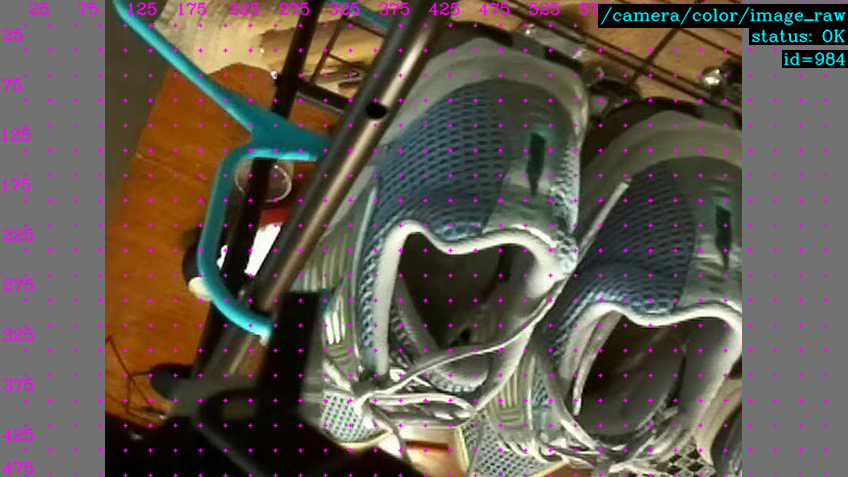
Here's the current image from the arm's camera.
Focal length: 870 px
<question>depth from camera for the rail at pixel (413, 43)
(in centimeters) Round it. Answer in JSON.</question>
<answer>{"result_cm": 24}</answer>
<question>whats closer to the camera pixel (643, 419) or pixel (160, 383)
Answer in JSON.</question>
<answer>{"result": "pixel (643, 419)"}</answer>
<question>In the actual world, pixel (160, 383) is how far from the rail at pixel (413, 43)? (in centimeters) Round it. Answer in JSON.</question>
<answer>{"result_cm": 97}</answer>
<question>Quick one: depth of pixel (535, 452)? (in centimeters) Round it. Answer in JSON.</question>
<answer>{"result_cm": 38}</answer>
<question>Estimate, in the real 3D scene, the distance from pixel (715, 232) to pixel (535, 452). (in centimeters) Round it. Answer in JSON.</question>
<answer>{"result_cm": 13}</answer>
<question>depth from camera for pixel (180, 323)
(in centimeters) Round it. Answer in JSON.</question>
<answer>{"result_cm": 104}</answer>
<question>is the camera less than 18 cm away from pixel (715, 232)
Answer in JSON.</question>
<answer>{"result": false}</answer>
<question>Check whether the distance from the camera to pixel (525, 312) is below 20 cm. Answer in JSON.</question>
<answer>{"result": false}</answer>
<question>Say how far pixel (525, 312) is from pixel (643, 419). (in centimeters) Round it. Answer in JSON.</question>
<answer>{"result_cm": 8}</answer>
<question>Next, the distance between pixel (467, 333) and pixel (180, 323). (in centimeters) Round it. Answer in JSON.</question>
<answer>{"result_cm": 76}</answer>
